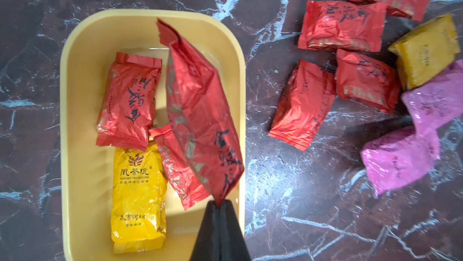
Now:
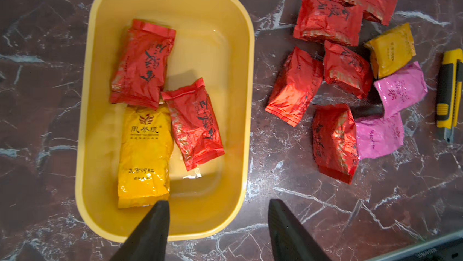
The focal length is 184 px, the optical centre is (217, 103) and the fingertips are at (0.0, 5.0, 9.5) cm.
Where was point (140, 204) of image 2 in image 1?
[135, 248]
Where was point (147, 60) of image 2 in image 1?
[131, 98]
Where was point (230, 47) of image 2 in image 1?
[222, 70]
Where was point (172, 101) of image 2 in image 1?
[162, 137]
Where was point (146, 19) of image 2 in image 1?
[131, 49]
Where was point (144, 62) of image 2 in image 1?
[128, 101]
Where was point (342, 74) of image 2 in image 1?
[360, 89]
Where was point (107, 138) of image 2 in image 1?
[99, 180]
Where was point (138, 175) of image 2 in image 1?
[129, 222]
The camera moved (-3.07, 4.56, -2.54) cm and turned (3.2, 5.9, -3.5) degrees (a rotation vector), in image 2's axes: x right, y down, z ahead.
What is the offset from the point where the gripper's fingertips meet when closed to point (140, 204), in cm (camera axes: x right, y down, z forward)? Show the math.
In image 1: (135, 248)
Lens distortion: small
Corrected for the turn = (135, 248) rotated by (-3.2, -5.9, 3.5) degrees = (96, 268)
Shift in y = 268 − 204 = 64 px
Pixels from centre = 268 − 103 = 165 px
Depth = (focal length × move down − pixels from centre × move ahead) / shift = (184 × 4.56 − 165 × (-2.54)) / 64 = (839.04 − (-419.1)) / 64 = 1258.14 / 64 = 19.7 cm
Right of the camera ≈ -8.4 cm
Down from the camera ≈ 10.1 cm
Offset = (right, down, depth) − fingertips = (-8.4, 10.1, 19.7) − (0.0, 5.0, 9.5) = (-8.4, 5.1, 10.2) cm
Between the fingers? no
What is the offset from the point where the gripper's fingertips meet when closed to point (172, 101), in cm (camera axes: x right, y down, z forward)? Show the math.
In image 1: (162, 137)
Lens distortion: small
Corrected for the turn = (162, 137) rotated by (-3.2, -5.9, 3.5) degrees = (137, 145)
Shift in y = 145 − 101 = 44 px
Pixels from centre = 145 − 103 = 42 px
Depth = (focal length × move down − pixels from centre × move ahead) / shift = (184 × 4.56 − 42 × (-2.54)) / 44 = (839.04 − (-106.68)) / 44 = 945.72 / 44 = 21.5 cm
Right of the camera = (x − centre x) × depth / focal length = (172 − 217) × 21.5 / 184 = -5.3 cm
Down from the camera = (y − centre y) × depth / focal length = (101 − 103) × 21.5 / 184 = -0.2 cm
Offset = (right, down, depth) − fingertips = (-5.3, -0.2, 21.5) − (0.0, 5.0, 9.5) = (-5.3, -5.2, 12.0) cm
Between the fingers? no
